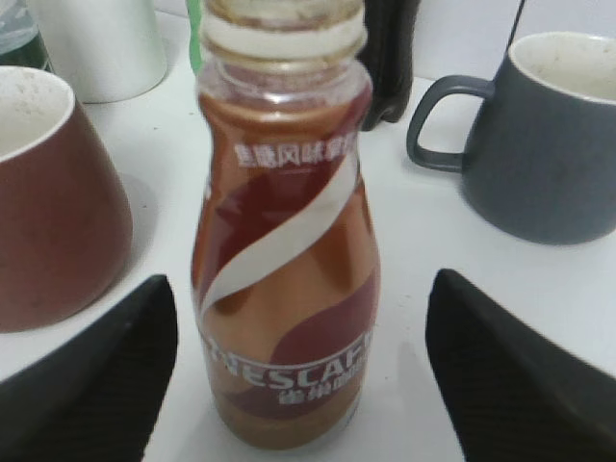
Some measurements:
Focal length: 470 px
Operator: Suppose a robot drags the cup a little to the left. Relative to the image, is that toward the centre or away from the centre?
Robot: Toward the centre
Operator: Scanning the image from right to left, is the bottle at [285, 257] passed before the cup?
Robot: No
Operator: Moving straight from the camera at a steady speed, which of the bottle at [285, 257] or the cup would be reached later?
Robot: The cup
